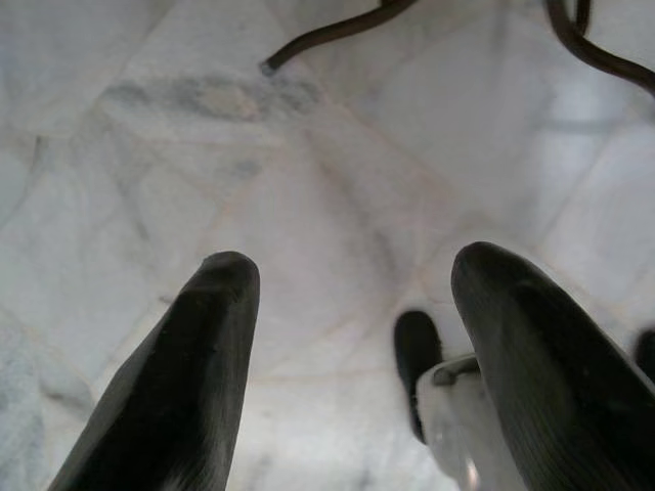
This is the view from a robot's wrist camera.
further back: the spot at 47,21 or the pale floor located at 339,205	spot at 47,21
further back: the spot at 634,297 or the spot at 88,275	spot at 88,275
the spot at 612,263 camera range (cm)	61.6
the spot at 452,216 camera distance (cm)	64.8
